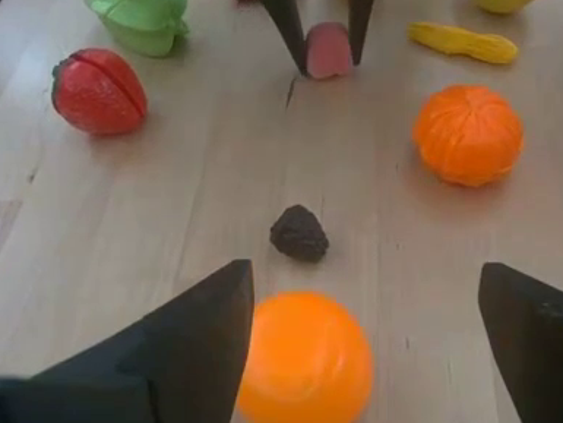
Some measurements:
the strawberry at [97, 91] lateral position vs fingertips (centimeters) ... 12.9 to the left
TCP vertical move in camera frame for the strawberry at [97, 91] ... up
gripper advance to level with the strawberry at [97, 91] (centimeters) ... 15.8
